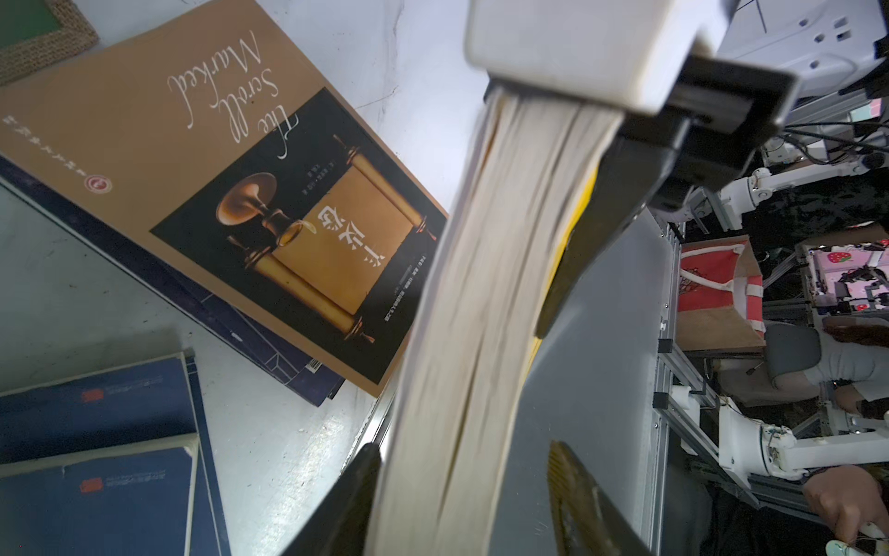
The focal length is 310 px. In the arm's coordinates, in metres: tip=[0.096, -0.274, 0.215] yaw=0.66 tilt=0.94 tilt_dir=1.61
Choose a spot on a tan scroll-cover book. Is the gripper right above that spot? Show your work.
Tan scroll-cover book: pixel (269, 207)
Where the gripper would land: (316, 403)
Error right in the image ≈ -0.050 m
Error up in the image ≈ 0.108 m
Image right, in the arm's axes = (cos(yaw), sin(yaw)) = (cos(0.66), sin(0.66)) = (0.790, 0.613)
Image up, in the arm's axes = (-sin(yaw), cos(yaw)) = (-0.613, 0.790)
Move = error right × image right + error up × image up = -0.050 × (0.790, 0.613) + 0.108 × (-0.613, 0.790) = (-0.106, 0.055) m
Goal = tip + move = (0.096, -0.274) + (-0.106, 0.055) = (-0.010, -0.219) m
Distance to move = √((-0.106)² + 0.055²) = 0.119 m
Lined up (within 0.02 m)? 0.119 ≥ 0.02, so no
